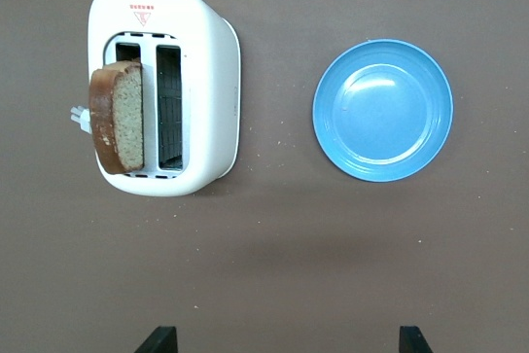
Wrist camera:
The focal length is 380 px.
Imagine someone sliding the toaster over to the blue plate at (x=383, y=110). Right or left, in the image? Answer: right
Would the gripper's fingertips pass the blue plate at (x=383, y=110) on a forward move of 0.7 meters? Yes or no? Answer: Yes
